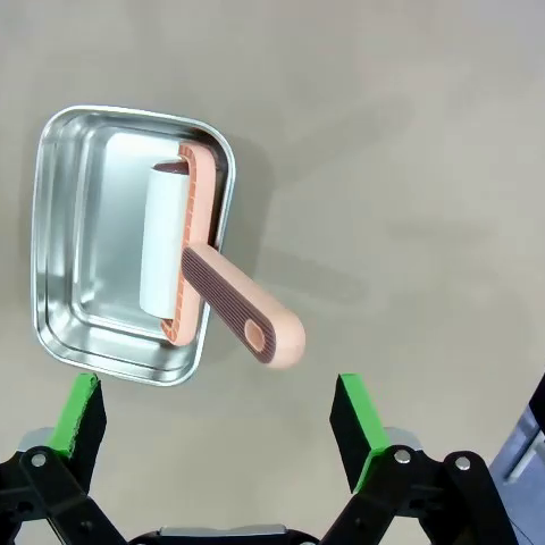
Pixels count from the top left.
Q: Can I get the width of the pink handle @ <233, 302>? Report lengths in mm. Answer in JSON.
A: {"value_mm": 25}
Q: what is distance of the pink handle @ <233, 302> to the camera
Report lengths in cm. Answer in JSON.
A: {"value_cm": 19.4}
